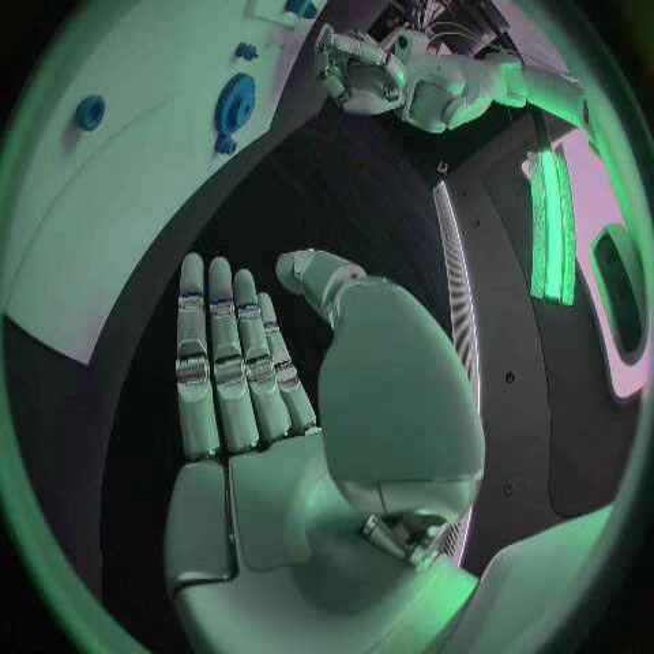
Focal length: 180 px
Distance of the point at x=462, y=195 from the lens in m? 1.8m
Need depth of the point at x=448, y=196 from the camera. In m, please. 2.0m
Is the point at x=202, y=166 or the point at x=483, y=360 the nearer one? the point at x=202, y=166
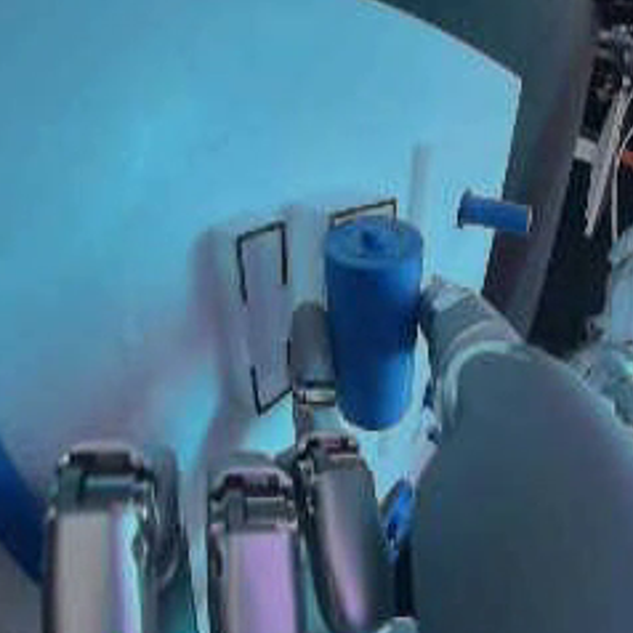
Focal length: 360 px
Distance of the point at x=99, y=341 from the lens in m? 0.1m
Need depth of the point at x=94, y=251 from the camera. In m, please. 0.1m
Is the point at x=514, y=91 or the point at x=256, y=280 the nearer one? the point at x=256, y=280
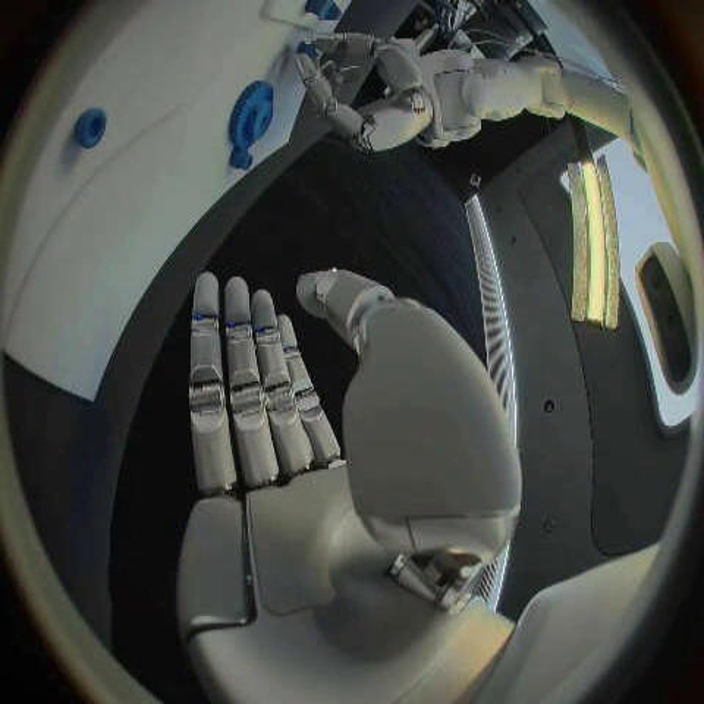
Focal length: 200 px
Distance of the point at x=492, y=206 from the lens in m? 1.8m
Need depth of the point at x=514, y=275 from the camera. In m, please. 1.4m
Is the point at x=508, y=266 or the point at x=518, y=379 the nearer one? the point at x=518, y=379
